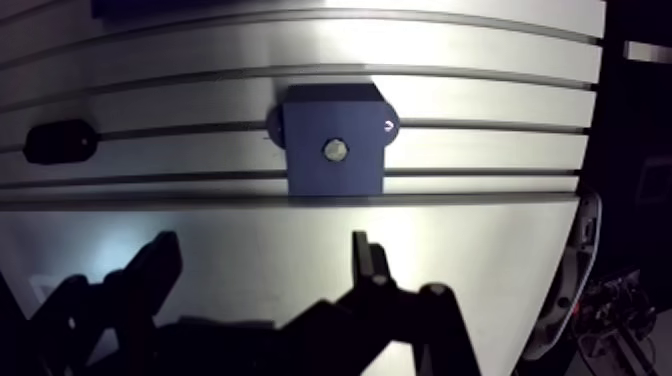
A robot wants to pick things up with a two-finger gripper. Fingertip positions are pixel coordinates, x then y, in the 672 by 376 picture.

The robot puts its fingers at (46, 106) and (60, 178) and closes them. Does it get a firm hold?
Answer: Yes

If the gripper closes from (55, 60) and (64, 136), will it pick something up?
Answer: No

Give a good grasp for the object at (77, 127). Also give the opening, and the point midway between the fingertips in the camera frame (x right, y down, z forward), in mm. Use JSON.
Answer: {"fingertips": [[46, 107], [62, 177]], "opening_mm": 84, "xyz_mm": [-308, -61, 340]}

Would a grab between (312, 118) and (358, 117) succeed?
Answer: No

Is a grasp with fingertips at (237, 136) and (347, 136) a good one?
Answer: No

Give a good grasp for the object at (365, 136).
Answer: [[279, 139], [390, 136]]

